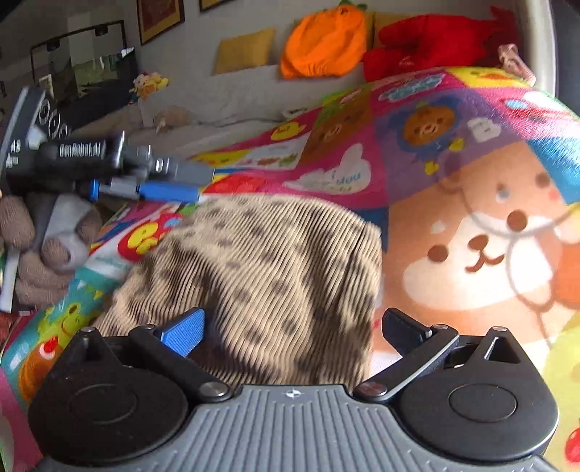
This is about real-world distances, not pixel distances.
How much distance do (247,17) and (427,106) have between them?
140.2 centimetres

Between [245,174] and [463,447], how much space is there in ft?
1.64

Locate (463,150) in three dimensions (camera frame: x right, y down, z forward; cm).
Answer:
(19.7, -11.1, 25.4)

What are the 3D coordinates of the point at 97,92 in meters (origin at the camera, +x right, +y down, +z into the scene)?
(-1.644, -1.294, 1.545)

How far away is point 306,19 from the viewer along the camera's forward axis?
2.957 feet

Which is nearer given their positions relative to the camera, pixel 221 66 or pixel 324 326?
pixel 324 326

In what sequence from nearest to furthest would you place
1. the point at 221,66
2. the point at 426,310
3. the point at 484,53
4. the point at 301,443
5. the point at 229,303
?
the point at 301,443, the point at 229,303, the point at 426,310, the point at 484,53, the point at 221,66

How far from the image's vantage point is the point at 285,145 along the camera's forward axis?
68.3 cm

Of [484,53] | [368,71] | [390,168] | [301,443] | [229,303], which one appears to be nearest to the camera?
[301,443]

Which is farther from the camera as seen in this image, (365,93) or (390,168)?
(365,93)

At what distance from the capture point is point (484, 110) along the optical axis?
0.836 feet

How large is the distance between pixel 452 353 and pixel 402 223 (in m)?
0.23

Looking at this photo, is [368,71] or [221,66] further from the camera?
[221,66]

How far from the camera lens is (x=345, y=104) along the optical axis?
23.89 inches

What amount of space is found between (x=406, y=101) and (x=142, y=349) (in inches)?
19.18

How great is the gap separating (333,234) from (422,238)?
0.13m

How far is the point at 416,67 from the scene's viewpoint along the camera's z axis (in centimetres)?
57.5

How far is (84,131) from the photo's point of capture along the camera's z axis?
57.44 inches

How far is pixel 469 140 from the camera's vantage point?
0.821 ft

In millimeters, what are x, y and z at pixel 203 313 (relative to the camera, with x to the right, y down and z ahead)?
(-49, 36, 140)

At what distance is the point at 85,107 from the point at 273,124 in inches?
71.37

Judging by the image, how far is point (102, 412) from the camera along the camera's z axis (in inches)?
1.45

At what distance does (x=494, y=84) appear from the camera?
0.30m
